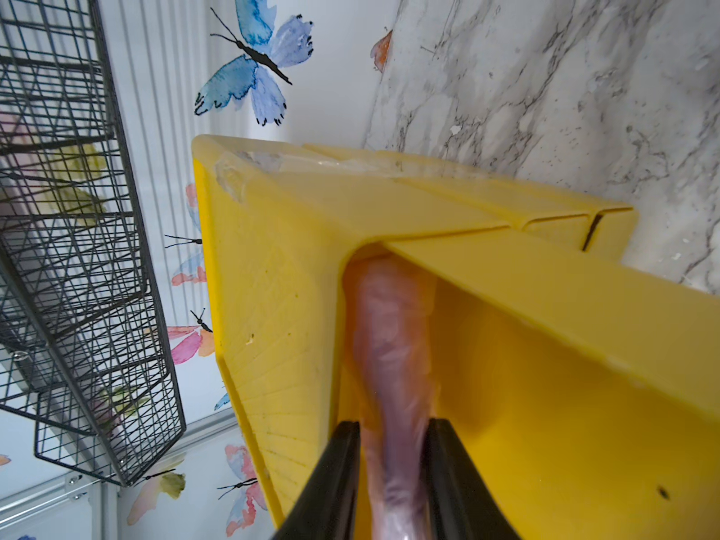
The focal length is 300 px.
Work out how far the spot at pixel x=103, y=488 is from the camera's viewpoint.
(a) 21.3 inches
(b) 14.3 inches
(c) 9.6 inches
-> a
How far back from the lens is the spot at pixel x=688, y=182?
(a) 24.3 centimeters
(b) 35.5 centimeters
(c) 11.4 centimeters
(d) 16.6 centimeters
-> d
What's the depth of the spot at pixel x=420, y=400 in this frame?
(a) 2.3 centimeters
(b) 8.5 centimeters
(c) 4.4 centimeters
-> b
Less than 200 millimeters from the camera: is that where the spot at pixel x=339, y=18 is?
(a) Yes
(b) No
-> b
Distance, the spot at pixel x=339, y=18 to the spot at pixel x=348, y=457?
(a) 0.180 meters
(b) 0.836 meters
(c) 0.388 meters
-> c
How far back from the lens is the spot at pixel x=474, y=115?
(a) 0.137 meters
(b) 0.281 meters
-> b
